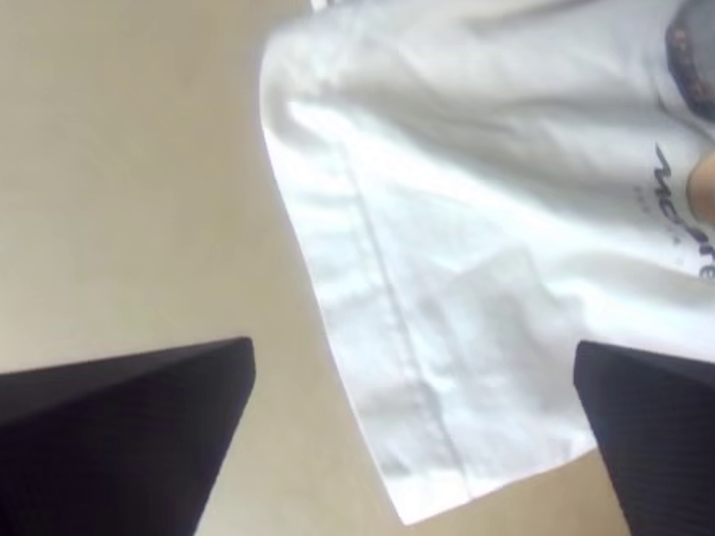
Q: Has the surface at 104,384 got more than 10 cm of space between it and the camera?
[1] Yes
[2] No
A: [2] No
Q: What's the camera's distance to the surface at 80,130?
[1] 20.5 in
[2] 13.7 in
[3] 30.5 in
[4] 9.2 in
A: [4] 9.2 in
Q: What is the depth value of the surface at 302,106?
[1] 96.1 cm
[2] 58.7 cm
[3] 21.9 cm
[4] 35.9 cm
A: [3] 21.9 cm
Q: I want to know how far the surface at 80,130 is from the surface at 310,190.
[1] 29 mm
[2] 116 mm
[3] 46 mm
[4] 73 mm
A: [2] 116 mm
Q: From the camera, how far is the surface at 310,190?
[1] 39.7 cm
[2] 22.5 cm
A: [2] 22.5 cm
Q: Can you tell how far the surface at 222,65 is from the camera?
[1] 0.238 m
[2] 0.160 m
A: [1] 0.238 m
